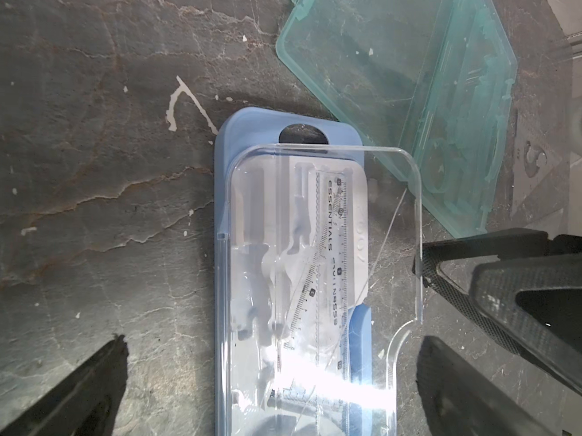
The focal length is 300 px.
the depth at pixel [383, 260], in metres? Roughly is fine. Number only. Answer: 0.24
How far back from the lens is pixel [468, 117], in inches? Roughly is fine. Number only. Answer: 13
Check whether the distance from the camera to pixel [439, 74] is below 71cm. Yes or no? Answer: yes
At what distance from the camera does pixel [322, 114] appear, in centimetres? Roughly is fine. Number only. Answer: 20
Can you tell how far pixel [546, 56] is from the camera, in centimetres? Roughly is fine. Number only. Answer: 51
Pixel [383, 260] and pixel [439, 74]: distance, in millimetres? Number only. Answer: 182
